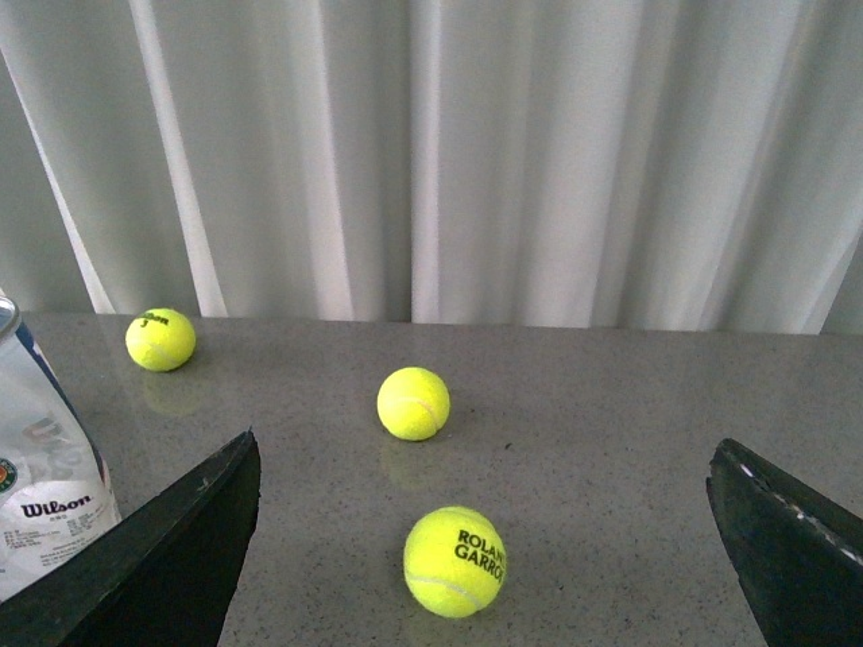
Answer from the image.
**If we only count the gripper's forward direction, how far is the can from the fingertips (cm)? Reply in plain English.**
Approx. 12.4cm.

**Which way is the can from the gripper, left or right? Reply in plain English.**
Going by the photo, left.

